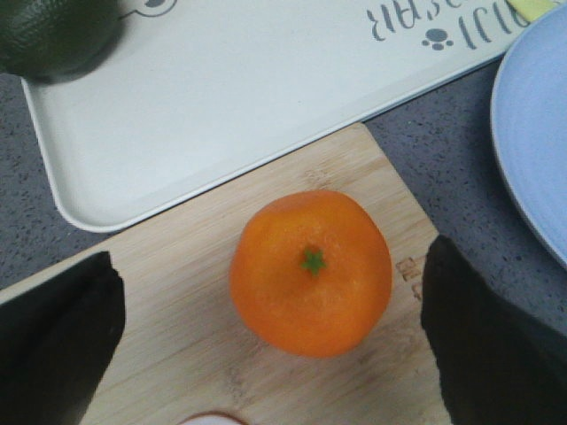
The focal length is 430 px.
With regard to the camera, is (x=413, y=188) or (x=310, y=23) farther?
(x=310, y=23)

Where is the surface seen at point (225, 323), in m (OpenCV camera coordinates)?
(-0.030, 0.067, 0.222)

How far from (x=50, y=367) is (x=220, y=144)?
0.210 meters

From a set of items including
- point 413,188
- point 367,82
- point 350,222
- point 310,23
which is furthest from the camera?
point 310,23

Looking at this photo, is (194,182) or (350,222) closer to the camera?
(350,222)

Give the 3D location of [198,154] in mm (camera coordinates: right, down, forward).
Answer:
(-54, -24, 274)

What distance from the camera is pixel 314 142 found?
0.854 feet

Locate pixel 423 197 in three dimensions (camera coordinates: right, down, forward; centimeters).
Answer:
(8.2, 0.3, 25.9)

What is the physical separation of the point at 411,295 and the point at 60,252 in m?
0.197

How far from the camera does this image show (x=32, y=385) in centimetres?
6.9

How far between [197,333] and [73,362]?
0.477 feet

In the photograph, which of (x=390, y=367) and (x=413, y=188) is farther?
(x=413, y=188)

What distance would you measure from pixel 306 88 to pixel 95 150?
5.59 inches

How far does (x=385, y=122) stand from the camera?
11.06 inches

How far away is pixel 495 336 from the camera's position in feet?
0.258

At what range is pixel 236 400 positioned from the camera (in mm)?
208

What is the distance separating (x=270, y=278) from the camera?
17.9 cm

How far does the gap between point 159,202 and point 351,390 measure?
0.476 feet

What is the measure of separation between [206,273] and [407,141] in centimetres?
14.7

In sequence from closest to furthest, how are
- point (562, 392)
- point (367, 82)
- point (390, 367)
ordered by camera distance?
point (562, 392), point (390, 367), point (367, 82)

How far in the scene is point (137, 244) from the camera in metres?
0.239

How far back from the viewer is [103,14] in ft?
0.910

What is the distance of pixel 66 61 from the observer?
28.1cm
